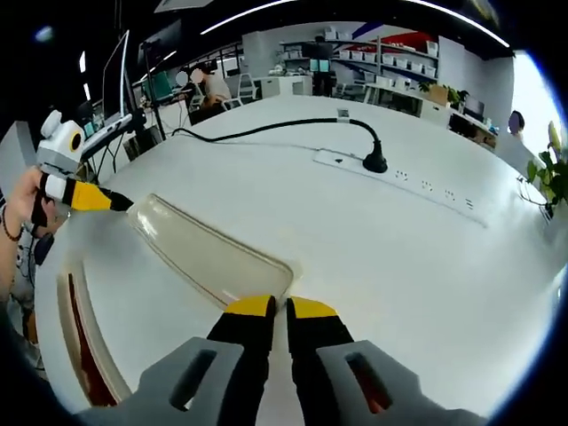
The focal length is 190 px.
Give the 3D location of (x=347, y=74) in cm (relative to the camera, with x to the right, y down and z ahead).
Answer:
(155.9, -327.5, 336.0)

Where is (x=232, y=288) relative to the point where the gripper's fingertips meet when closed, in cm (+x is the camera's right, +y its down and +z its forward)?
(-4.9, 0.4, 0.3)

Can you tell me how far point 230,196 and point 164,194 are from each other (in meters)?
0.111

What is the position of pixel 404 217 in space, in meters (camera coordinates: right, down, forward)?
(0.131, 0.007, 0.170)

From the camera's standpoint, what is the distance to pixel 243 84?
2742 mm

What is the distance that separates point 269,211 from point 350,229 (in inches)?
3.24

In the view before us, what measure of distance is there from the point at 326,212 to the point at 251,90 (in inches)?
139.32

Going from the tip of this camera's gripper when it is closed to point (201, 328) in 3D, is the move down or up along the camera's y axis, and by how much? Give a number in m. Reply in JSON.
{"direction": "down", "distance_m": 0.029}

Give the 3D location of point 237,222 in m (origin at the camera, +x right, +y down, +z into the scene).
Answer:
(-0.044, 0.011, 0.183)

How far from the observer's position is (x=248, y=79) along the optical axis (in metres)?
2.740

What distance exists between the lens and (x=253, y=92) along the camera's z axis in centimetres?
291.3

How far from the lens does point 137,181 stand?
28.1 cm

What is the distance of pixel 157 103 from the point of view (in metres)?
1.155

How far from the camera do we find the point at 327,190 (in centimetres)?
21.1

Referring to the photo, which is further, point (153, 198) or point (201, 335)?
point (153, 198)

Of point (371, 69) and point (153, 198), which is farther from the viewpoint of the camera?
point (371, 69)

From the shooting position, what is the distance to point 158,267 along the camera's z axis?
146 millimetres

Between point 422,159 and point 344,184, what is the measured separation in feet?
0.659

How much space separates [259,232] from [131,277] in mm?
145

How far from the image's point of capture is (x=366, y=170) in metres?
0.237

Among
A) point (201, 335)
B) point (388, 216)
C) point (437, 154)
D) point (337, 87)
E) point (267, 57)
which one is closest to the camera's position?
point (201, 335)

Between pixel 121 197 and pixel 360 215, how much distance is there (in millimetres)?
321

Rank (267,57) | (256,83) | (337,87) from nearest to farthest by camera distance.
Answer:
(256,83) → (337,87) → (267,57)

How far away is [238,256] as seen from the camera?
0.152 metres

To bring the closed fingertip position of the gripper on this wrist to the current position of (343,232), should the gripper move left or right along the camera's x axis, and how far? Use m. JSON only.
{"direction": "right", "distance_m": 0.045}

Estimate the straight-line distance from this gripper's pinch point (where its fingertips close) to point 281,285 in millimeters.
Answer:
12

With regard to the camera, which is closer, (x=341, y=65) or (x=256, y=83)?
(x=256, y=83)
